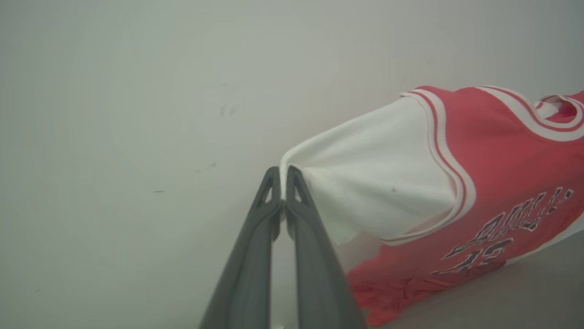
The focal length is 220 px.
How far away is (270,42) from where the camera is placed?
0.869ft

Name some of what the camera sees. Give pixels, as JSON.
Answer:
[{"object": "white sleeve", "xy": [374, 183]}, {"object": "pale wall", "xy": [137, 114]}, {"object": "garment", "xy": [497, 155]}, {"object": "black white-edged lettering", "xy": [515, 224]}]
